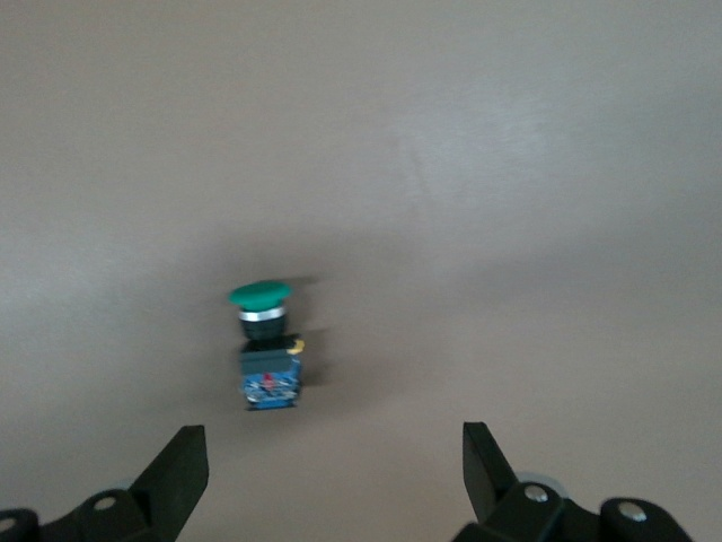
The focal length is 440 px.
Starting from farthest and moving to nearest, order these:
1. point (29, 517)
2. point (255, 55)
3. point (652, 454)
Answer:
1. point (652, 454)
2. point (255, 55)
3. point (29, 517)

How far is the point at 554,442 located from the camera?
0.315 m

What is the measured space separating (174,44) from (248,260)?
0.471 feet

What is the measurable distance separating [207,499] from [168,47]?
31.0 centimetres

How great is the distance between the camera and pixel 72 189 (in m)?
0.284

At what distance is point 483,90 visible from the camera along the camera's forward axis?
0.921 ft

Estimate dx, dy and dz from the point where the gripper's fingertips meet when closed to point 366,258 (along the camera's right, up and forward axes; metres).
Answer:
(0.012, 0.070, 0.130)

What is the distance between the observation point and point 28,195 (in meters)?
0.284

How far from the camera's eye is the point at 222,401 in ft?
1.005

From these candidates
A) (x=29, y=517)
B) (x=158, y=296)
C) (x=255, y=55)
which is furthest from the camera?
(x=158, y=296)

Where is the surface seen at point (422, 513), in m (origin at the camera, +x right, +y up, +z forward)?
(0.043, -0.178, 0.321)

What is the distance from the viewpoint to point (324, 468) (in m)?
0.314

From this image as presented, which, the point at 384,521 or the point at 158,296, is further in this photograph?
the point at 384,521

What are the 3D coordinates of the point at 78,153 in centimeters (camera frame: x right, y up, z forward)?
(-18.5, 7.8, 28.1)

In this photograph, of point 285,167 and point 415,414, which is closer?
point 285,167

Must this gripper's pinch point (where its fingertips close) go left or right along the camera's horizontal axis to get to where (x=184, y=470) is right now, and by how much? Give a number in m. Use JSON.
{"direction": "left", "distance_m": 0.043}

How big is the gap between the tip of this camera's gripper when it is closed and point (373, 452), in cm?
16.6

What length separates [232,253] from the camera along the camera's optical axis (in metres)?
0.292

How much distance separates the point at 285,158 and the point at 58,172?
149 mm

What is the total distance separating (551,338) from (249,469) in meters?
0.234

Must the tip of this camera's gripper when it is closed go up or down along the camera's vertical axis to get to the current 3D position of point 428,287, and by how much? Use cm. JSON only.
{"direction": "up", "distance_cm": 5.0}

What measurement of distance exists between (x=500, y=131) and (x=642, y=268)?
0.450ft

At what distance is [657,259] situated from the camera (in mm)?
298

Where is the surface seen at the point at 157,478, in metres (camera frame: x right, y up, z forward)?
(-0.055, -0.055, 0.115)

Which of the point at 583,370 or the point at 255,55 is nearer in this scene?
the point at 255,55

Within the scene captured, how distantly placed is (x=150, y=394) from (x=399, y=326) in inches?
7.13

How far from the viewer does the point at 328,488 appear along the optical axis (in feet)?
1.039
